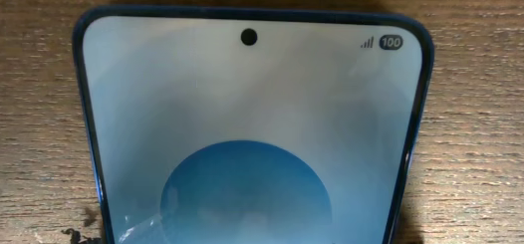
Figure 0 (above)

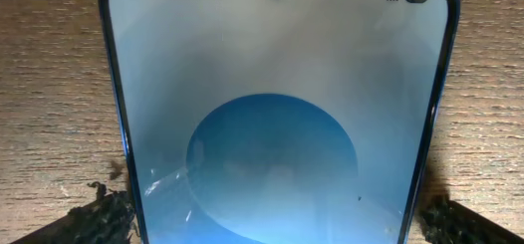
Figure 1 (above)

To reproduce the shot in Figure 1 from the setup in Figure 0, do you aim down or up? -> down
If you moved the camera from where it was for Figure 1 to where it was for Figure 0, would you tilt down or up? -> up
